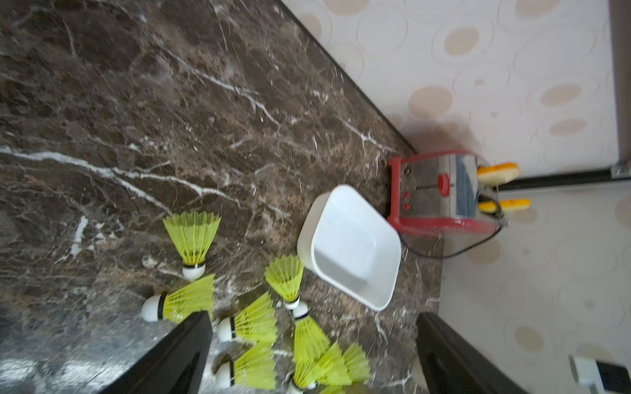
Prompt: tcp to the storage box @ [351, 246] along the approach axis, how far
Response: about 331mm

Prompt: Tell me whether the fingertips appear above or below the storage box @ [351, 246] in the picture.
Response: below

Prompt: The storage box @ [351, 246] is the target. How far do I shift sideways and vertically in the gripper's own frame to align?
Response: 88mm to the right, then 228mm down

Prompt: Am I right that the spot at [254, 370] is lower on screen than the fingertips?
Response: yes

